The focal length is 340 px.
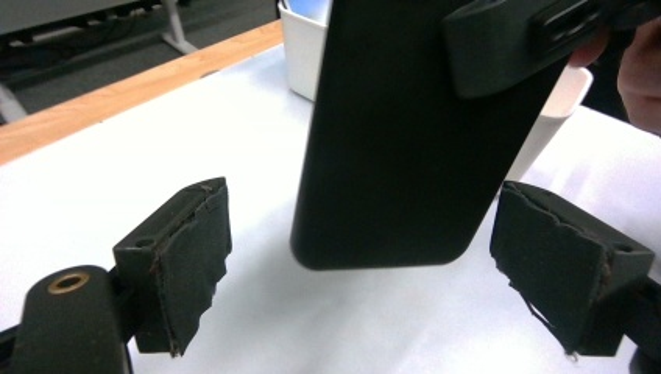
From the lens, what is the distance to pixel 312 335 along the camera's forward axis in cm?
21.7

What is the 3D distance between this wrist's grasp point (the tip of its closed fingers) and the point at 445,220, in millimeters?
38

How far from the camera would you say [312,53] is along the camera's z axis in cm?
33.0

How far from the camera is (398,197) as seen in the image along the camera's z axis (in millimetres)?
118

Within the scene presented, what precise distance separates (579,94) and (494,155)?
20.4 cm

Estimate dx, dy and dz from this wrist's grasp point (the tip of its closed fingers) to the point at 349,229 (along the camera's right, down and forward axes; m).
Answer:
(-0.003, 0.008, 0.009)

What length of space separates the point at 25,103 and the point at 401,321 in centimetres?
176.9

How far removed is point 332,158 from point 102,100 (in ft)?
1.36

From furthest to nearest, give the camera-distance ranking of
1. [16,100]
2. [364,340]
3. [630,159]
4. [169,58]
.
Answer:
[169,58]
[16,100]
[630,159]
[364,340]

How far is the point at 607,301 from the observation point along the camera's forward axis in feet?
0.22

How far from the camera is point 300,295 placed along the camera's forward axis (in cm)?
23.5

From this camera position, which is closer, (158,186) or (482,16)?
(482,16)

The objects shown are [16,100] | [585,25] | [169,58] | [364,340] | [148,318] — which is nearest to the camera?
[148,318]

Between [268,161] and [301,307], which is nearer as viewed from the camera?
[301,307]

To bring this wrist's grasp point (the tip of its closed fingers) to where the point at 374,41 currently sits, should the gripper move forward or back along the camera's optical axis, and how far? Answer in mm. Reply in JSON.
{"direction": "back", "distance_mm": 28}

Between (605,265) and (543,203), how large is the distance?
2.1 centimetres

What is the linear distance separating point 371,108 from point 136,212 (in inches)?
9.80

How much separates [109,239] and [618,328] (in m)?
0.29

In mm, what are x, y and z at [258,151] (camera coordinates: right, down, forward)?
(-70, -34, 327)

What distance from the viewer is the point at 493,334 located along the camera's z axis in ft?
0.73

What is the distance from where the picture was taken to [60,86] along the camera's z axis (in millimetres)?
1450

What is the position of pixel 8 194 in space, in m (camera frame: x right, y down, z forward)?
(-0.267, 0.005, 0.279)

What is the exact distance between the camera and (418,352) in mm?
213

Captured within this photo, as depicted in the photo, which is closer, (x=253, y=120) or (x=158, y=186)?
(x=158, y=186)

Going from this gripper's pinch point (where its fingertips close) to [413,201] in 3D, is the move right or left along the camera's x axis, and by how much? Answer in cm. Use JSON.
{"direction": "right", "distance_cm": 2.0}

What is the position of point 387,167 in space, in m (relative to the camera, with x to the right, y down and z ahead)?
(0.018, -0.006, 0.110)

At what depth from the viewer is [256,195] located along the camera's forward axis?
292 millimetres
